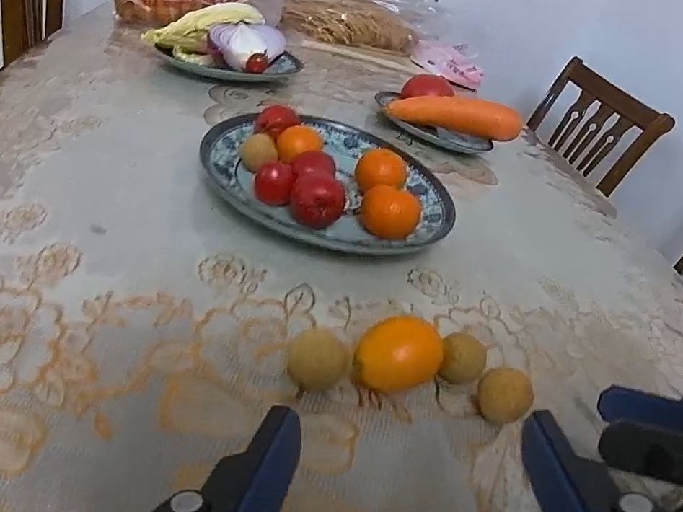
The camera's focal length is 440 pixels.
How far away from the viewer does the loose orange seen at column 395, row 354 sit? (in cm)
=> 17.1 cm
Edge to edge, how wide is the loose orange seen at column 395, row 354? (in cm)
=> 3.8 cm
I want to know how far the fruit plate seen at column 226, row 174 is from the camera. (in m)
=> 0.244 m
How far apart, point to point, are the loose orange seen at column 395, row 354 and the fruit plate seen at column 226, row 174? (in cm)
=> 16.1 cm
